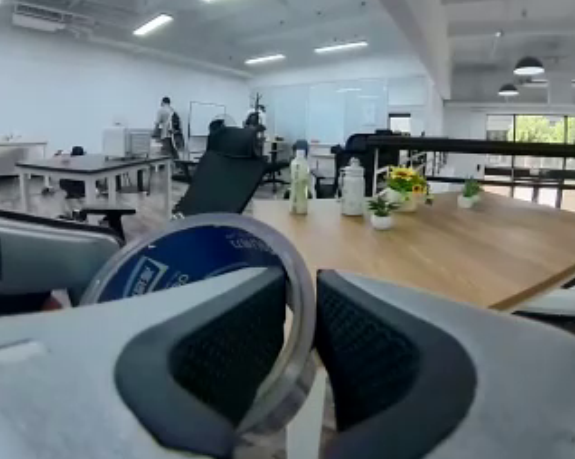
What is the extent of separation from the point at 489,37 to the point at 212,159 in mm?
5887

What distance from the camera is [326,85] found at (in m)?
5.319

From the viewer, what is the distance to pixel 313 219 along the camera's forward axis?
35.07 inches

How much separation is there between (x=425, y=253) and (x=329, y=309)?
612 millimetres

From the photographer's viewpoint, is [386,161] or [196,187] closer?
[196,187]

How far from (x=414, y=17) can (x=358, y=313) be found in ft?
9.296

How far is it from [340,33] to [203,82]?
11.210ft

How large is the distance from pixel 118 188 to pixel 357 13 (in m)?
5.542

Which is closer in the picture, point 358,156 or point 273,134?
point 358,156

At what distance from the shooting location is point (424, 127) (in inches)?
196.41

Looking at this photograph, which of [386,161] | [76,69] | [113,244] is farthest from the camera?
[76,69]

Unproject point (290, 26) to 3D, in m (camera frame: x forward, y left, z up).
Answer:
(4.851, 0.003, 4.372)

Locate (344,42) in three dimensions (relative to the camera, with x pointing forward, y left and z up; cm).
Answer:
(457.4, -115.2, 373.4)

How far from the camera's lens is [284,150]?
19.292ft

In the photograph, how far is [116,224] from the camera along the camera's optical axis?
48.22 inches

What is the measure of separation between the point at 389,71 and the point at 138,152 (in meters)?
5.125

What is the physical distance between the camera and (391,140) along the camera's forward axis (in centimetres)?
155.5

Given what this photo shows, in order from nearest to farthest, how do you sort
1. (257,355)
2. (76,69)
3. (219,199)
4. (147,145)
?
1. (257,355)
2. (219,199)
3. (147,145)
4. (76,69)

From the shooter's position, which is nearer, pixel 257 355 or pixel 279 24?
pixel 257 355

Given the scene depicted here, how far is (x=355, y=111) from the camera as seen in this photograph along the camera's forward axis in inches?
208.81

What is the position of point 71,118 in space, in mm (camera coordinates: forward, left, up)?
(4282, 4244, 1822)

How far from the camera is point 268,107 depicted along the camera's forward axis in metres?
5.835

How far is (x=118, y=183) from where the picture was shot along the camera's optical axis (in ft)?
14.174
